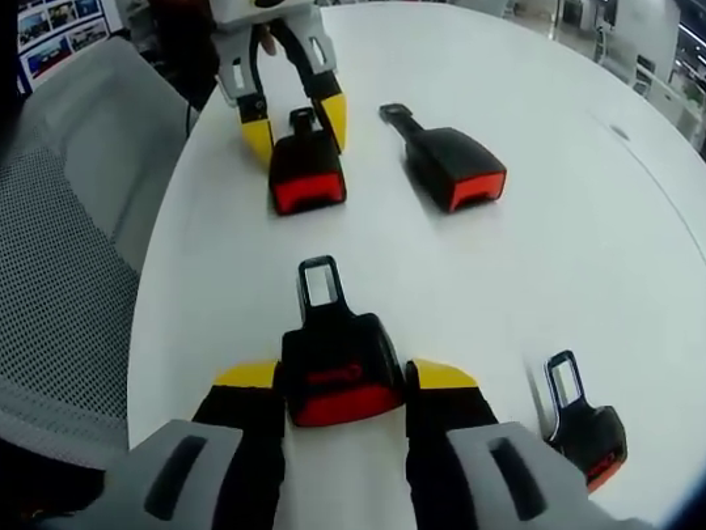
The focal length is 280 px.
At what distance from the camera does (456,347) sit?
0.450 ft

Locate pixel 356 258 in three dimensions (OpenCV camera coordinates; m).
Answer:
(0.002, -0.004, 0.171)

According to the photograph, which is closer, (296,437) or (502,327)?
(296,437)

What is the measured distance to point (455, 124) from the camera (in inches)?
9.83

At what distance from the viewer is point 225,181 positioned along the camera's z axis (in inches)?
8.88

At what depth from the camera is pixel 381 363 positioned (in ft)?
0.384

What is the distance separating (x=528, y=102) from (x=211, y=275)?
437 millimetres

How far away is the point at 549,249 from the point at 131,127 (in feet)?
1.445

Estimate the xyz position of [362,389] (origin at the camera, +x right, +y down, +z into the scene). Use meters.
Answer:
(0.004, 0.053, 0.110)

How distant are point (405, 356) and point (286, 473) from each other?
87 mm

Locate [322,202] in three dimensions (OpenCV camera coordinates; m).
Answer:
(-0.021, -0.044, 0.190)

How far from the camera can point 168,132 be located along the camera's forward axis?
28.1 centimetres

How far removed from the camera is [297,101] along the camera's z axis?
0.303 metres

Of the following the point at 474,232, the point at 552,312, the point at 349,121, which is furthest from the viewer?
the point at 349,121

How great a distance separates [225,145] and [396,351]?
26.8cm

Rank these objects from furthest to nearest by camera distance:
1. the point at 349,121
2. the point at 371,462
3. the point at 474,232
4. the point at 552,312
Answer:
the point at 349,121 > the point at 474,232 > the point at 552,312 > the point at 371,462

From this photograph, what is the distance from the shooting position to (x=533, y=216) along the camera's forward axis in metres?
0.179

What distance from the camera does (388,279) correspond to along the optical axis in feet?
0.532

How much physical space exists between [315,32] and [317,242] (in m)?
0.178

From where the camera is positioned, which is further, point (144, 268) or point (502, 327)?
point (144, 268)

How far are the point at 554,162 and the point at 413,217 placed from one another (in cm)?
18.0

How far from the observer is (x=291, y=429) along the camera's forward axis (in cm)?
11.9
